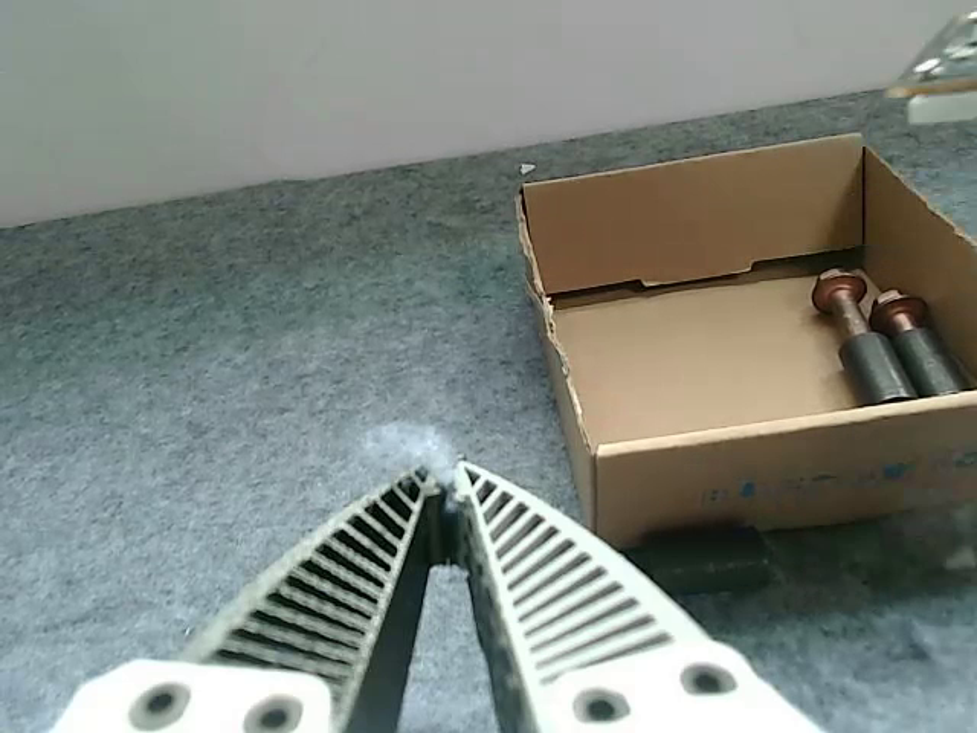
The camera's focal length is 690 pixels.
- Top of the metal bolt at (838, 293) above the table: 2 cm.
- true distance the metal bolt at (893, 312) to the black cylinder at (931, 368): 3 cm.
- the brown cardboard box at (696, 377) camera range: 28 cm.
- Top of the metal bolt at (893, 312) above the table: 2 cm.
